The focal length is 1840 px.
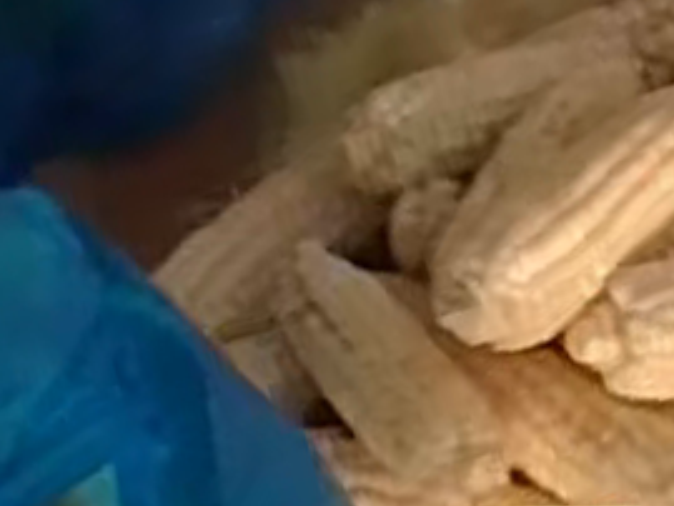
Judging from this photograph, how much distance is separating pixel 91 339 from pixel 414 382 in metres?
0.21

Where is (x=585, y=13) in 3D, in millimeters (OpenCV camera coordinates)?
(115, -112, 851)

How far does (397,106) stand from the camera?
2.508 feet

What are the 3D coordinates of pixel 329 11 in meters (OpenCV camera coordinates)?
(-0.003, -0.120, 0.918)

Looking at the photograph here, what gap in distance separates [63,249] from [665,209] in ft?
0.89

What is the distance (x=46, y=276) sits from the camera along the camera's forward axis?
0.48 meters

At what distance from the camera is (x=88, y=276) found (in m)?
0.49

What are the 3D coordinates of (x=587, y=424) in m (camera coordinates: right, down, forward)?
(0.092, 0.063, 0.671)

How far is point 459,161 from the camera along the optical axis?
0.76m

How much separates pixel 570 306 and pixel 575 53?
0.519 ft

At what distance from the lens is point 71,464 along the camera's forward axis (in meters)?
0.44

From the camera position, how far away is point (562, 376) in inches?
26.68

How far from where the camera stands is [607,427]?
2.194 ft

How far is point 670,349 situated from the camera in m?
0.66

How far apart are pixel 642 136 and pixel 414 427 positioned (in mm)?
138

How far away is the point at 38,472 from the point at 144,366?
61mm

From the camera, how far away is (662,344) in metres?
0.66

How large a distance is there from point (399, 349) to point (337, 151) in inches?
4.05
